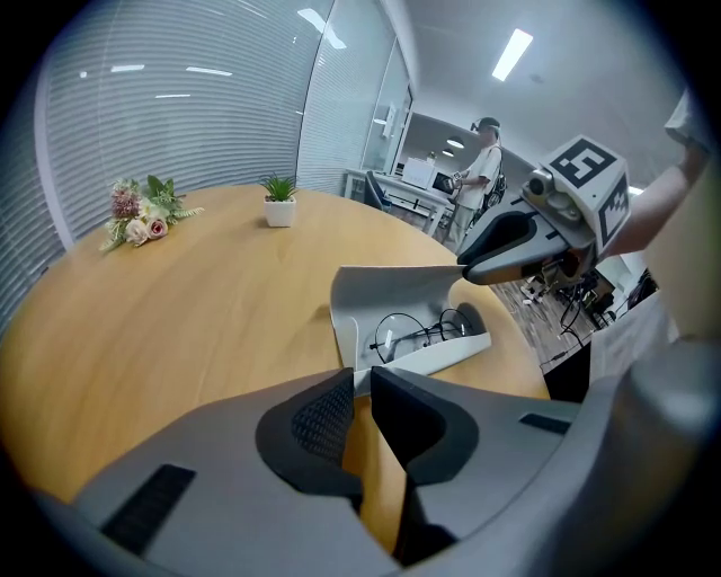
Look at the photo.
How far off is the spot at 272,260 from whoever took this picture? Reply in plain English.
202 millimetres, roughly.
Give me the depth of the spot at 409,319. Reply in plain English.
Around 174 millimetres.
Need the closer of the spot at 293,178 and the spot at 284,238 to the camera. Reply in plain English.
the spot at 284,238
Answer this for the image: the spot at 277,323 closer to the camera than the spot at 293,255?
Yes
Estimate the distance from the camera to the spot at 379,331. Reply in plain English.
155 millimetres from the camera.
